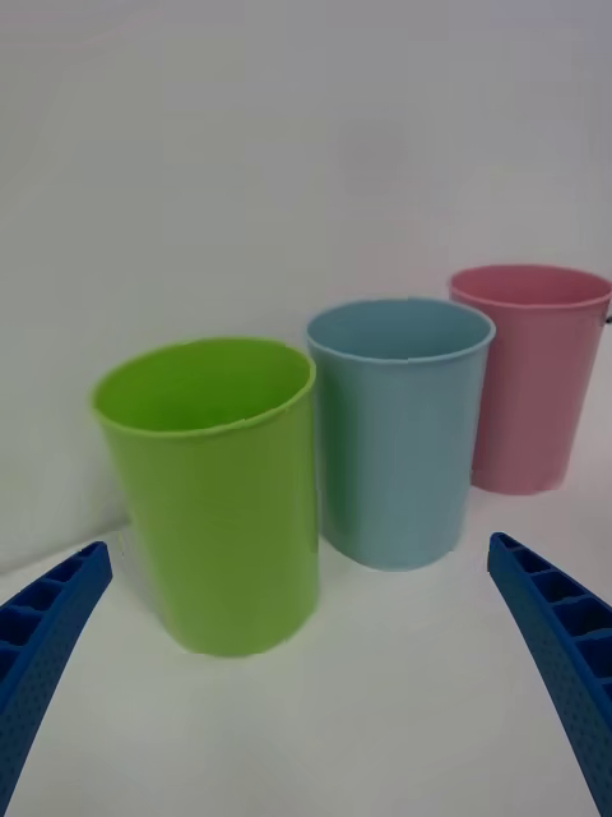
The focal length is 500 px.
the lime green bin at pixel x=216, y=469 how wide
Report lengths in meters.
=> 0.142 meters
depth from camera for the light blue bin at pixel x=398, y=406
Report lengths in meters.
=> 0.397 meters
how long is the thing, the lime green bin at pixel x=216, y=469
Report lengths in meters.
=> 0.264 meters
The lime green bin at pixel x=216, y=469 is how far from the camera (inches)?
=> 12.6 inches
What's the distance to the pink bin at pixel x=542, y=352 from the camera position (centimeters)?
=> 48.4 centimeters
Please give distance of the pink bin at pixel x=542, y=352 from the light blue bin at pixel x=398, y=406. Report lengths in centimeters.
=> 18.7 centimeters
